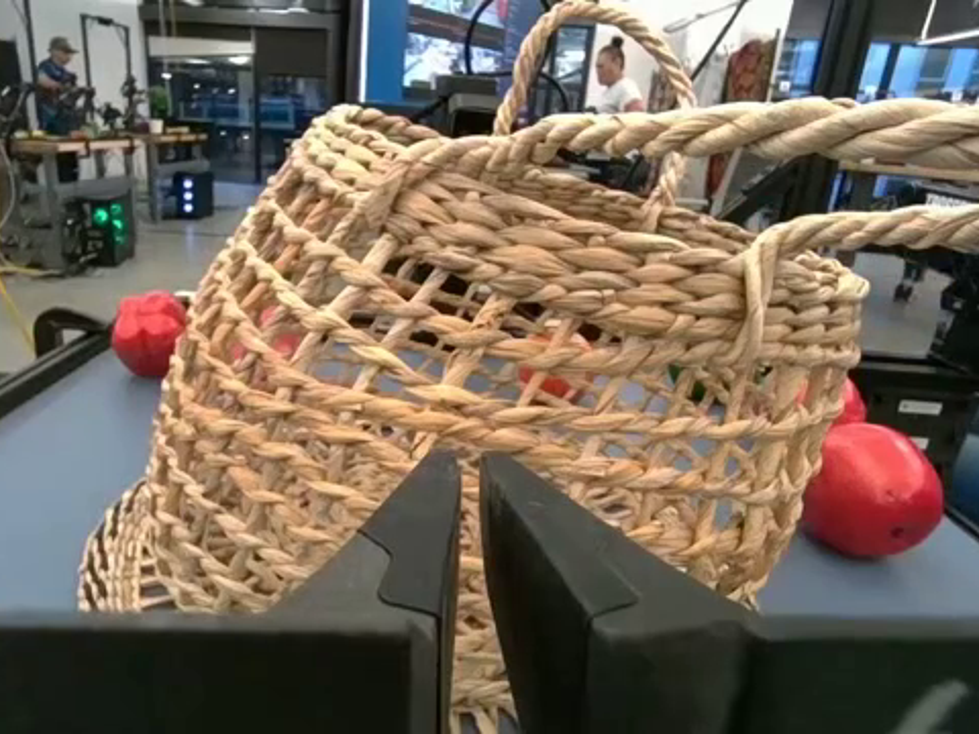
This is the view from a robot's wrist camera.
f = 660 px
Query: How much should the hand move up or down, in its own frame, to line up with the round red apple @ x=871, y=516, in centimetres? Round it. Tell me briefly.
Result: It's 16 cm down.
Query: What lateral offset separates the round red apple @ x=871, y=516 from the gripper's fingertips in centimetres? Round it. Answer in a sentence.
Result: Centering the tool tip on the round red apple @ x=871, y=516 calls for a sideways translation of 27 cm to the right.
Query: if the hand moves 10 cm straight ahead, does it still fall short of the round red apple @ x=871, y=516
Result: yes
